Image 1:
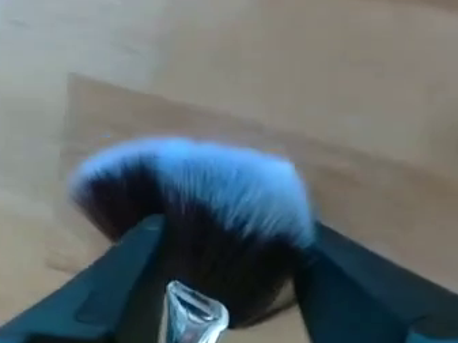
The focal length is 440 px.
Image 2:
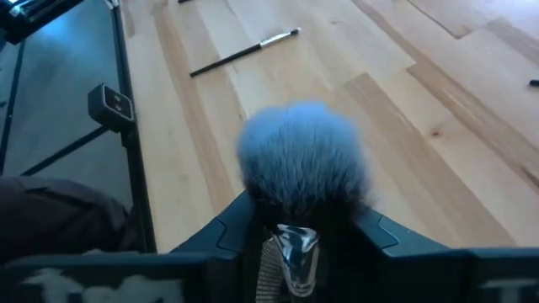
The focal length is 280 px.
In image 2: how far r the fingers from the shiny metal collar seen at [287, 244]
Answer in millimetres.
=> The gap is 32 millimeters.
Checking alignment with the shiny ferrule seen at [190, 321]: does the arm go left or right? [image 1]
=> For the shiny ferrule seen at [190, 321], it's left.
